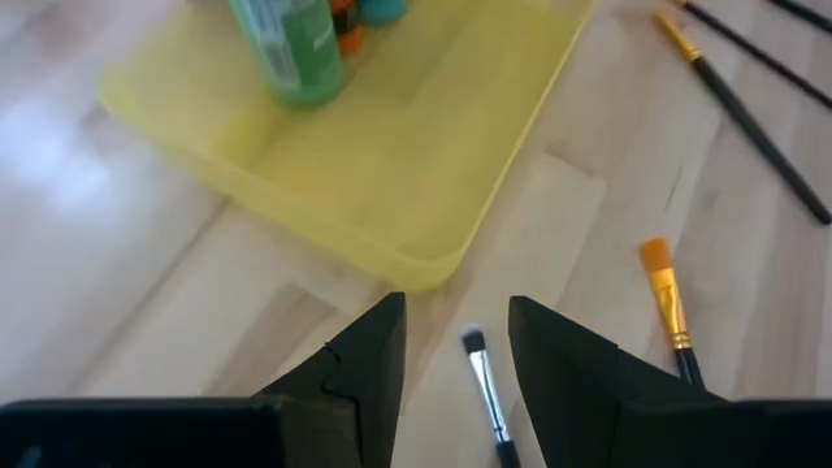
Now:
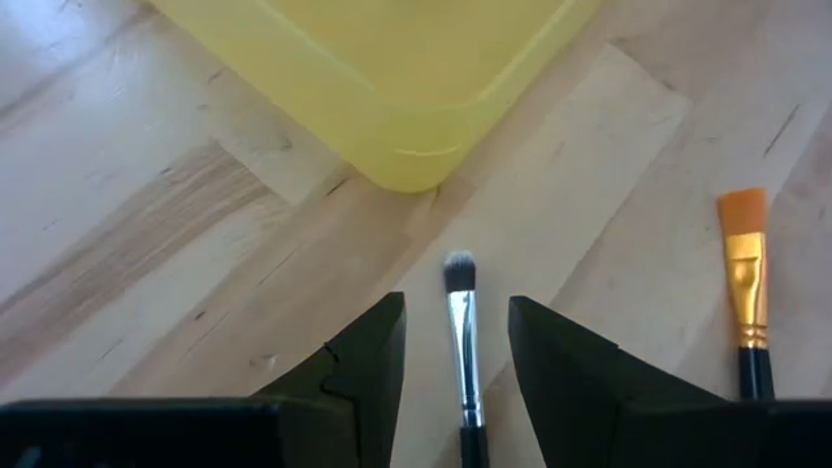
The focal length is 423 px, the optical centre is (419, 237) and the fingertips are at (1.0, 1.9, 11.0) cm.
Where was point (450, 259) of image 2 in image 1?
[464, 330]
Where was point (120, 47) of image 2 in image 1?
[218, 229]
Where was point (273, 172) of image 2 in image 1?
[334, 295]
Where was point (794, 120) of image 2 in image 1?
[682, 177]
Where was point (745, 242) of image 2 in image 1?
[662, 276]
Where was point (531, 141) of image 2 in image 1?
[502, 234]
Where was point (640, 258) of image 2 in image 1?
[594, 301]
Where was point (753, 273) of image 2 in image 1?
[671, 297]
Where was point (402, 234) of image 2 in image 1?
[429, 320]
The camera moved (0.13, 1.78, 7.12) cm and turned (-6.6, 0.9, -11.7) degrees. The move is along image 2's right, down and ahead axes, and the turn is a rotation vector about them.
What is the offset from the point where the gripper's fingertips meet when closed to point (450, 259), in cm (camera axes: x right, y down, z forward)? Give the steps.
Same point in image 1: (464, 330)
Lens distortion: small
With the camera's turn undone = (464, 330) rotated by (6.6, -0.9, 11.7) degrees = (442, 287)
Shift in y = 287 - 259 = 28 px
Pixels from centre = 287 - 237 = 50 px
Depth = (focal length * move down - pixels from centre * move ahead) / shift = (423 * 1.78 - 50 * 7.12) / 28 = (752.94 - 356) / 28 = 396.94 / 28 = 14.2 cm
Right of the camera = (x - centre x) * depth / focal length = (450 - 419) * 14.2 / 423 = 1.0 cm
Down from the camera = (y - centre y) * depth / focal length = (259 - 237) * 14.2 / 423 = 0.7 cm
Offset = (right, down, depth) - fingertips = (1.0, 0.7, 14.2) - (1.0, 1.9, 11.0) = (0.0, -1.2, 3.2) cm
Between the fingers? no
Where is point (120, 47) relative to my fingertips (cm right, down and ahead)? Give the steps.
Same point in image 1: (218, 229)
Lens distortion: small
With the camera's turn undone = (218, 229) rotated by (6.6, -0.9, 11.7) degrees = (218, 138)
Shift in x = 218 - 120 = 98 px
Pixels from centre = 218 - 419 = -201 px
Depth = (focal length * move right - pixels from centre * move ahead) / shift = (423 * 0.13 - (-201) * 7.12) / 98 = (54.99 - (-1431.12)) / 98 = 1486.11 / 98 = 15.2 cm
Right of the camera ≈ -11.0 cm
Down from the camera ≈ -6.9 cm
Offset = (right, down, depth) - fingertips = (-11.0, -6.9, 15.2) - (1.0, 1.9, 11.0) = (-12.0, -8.8, 4.2) cm
Between the fingers? no
